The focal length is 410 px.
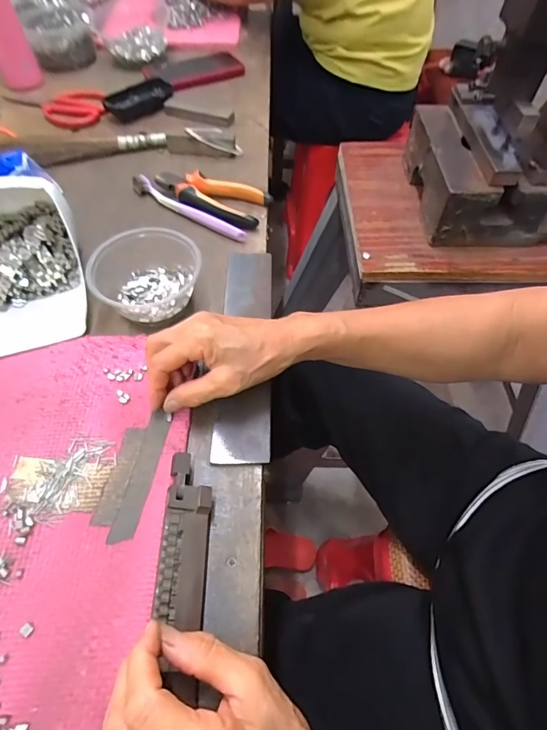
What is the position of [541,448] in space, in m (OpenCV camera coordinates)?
(0.520, 0.162, 0.802)

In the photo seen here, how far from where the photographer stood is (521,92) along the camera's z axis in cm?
47.1

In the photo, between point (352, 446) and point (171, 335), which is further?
point (352, 446)

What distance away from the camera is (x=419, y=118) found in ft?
1.88

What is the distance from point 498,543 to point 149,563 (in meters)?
0.29

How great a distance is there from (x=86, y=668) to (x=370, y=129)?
114.6 cm

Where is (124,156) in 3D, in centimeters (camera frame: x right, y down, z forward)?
(-21.0, -29.4, 58.2)

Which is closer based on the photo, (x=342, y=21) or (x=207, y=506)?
(x=207, y=506)

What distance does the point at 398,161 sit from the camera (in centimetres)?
64.9

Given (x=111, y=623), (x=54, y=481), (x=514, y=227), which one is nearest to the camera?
(x=111, y=623)

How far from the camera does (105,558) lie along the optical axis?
0.30 m

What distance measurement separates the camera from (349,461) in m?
0.56

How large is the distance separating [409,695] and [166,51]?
1012 millimetres

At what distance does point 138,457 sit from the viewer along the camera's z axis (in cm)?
33.6

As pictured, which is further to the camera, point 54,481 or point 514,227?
point 514,227

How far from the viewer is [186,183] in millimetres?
517

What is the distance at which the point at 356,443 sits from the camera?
1.796ft

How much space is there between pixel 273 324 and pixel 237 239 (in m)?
0.19

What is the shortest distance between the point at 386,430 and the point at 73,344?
37.8 centimetres

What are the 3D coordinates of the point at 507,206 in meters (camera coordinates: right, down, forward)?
(0.283, -0.192, 0.501)

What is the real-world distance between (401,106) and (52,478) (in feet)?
3.66

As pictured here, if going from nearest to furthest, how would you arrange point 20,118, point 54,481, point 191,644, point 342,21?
point 191,644 < point 54,481 < point 20,118 < point 342,21

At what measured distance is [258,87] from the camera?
70.5cm
